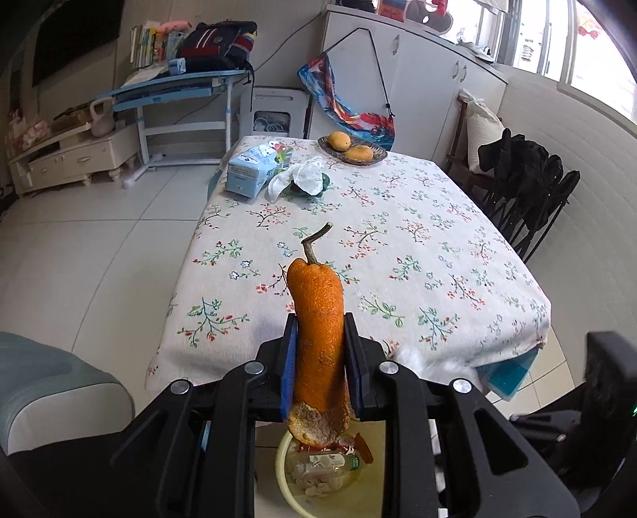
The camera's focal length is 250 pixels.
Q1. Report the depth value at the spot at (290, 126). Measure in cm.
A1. 116.7 cm.

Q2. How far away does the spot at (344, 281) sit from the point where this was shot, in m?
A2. 0.231 m.

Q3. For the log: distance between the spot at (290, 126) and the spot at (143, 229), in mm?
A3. 887 mm.

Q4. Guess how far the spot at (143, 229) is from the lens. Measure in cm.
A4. 83.8 cm.

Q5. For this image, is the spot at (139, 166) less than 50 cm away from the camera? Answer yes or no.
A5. No.

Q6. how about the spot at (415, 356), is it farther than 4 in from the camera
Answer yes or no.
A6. Yes.

